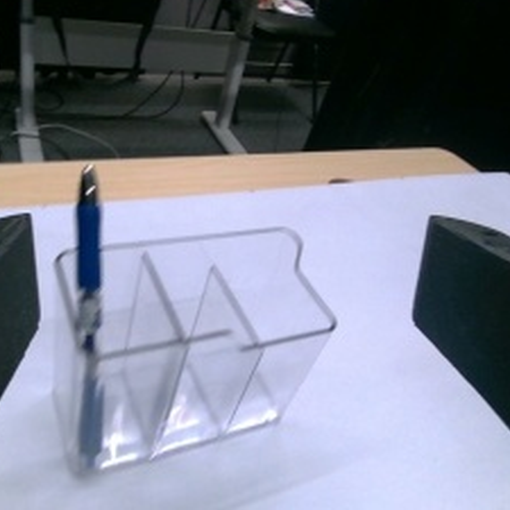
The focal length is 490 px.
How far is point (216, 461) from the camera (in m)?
0.268
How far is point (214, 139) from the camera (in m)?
1.876
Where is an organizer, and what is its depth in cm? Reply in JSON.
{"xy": [125, 397], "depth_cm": 21.0}
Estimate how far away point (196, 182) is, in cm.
51.3
